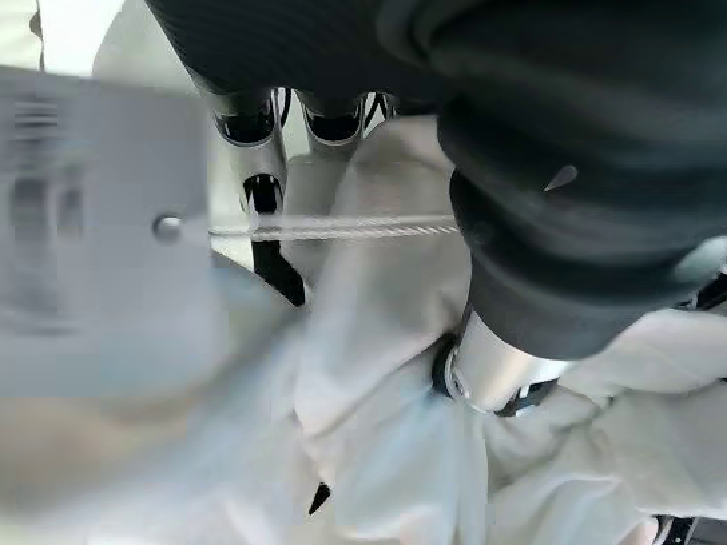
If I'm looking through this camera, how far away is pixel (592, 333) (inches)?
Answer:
The camera is 2.7 in from pixel (592, 333).
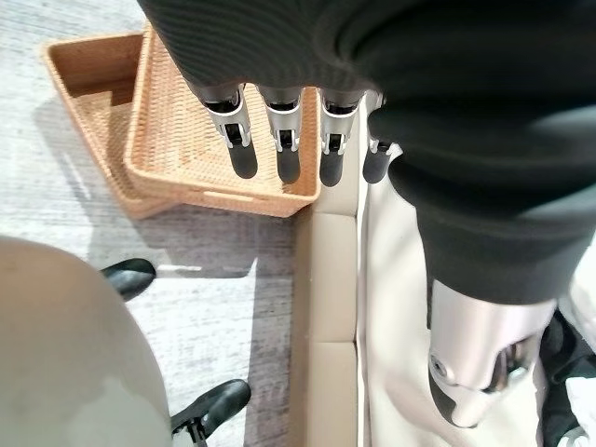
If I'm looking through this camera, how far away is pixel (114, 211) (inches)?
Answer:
The camera is 21.2 in from pixel (114, 211).
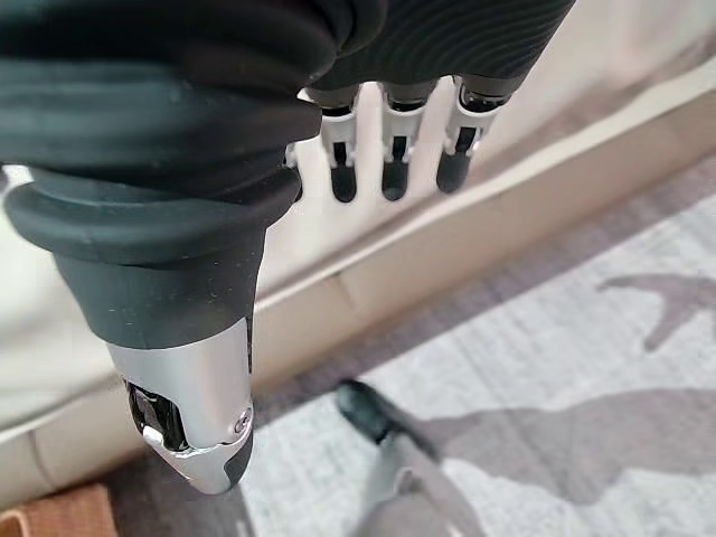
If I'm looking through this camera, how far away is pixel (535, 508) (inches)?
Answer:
The camera is 20.9 in from pixel (535, 508).
